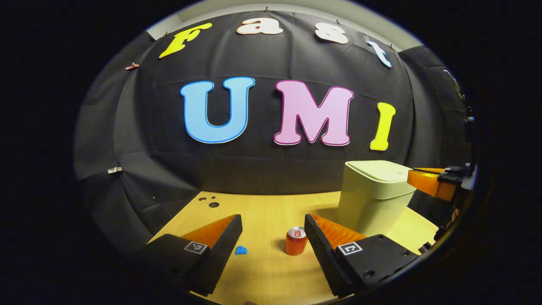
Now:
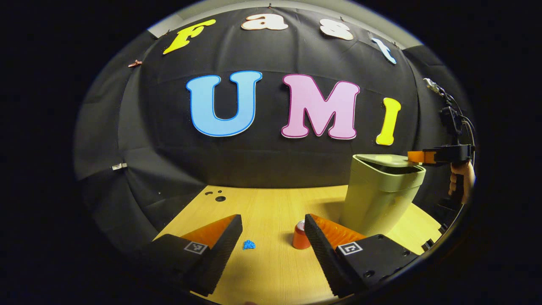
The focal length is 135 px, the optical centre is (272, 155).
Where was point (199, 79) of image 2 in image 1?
[193, 85]
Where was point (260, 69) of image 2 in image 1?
[253, 75]
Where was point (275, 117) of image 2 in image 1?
[267, 124]
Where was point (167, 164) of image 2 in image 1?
[161, 170]
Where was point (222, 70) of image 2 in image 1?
[216, 76]
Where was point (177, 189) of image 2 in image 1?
[171, 194]
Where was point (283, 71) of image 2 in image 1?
[276, 77]
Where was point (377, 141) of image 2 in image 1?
[372, 147]
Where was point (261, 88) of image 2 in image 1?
[253, 94]
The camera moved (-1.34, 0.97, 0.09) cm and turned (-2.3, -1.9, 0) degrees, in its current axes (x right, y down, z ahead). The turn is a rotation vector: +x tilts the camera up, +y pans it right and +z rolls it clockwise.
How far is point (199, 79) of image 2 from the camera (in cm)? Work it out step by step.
Same point in image 1: (193, 85)
Lens distortion: too large to triangulate
Depth by eye ~ 46.3 cm
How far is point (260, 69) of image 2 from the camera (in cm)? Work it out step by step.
Same point in image 1: (253, 75)
Lens distortion: too large to triangulate
Depth by eye ~ 46.7 cm
